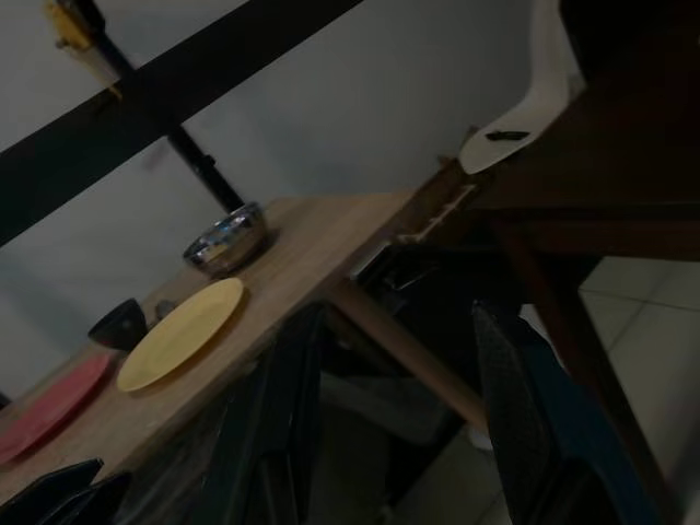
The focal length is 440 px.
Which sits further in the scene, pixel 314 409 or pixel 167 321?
pixel 167 321

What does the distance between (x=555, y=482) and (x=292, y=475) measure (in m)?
0.039

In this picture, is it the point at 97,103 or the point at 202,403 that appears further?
the point at 97,103

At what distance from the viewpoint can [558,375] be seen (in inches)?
3.07

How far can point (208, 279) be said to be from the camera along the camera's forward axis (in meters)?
0.846

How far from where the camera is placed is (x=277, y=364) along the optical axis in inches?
3.22

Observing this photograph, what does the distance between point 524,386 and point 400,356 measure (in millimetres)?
645

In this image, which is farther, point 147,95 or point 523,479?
point 147,95

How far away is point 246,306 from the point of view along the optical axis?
1.960ft

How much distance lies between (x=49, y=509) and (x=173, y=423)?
257mm

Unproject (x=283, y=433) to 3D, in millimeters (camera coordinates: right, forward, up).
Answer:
(-10, 68, -27)

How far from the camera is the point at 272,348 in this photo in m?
0.089

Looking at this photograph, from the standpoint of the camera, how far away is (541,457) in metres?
0.068

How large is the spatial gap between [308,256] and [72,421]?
0.410 m

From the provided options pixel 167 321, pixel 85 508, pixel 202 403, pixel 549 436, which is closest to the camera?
pixel 549 436

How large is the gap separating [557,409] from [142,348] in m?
0.696

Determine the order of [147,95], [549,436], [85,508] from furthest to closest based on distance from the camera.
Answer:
1. [147,95]
2. [85,508]
3. [549,436]

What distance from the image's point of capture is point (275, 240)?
0.791m

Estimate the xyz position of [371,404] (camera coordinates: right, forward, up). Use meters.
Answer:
(0.051, 1.074, -0.356)

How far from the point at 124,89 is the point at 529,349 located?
1.190 metres

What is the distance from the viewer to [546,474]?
67 millimetres

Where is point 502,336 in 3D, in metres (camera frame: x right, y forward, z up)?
(0.030, 0.088, -0.016)

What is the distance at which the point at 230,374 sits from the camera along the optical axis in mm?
494
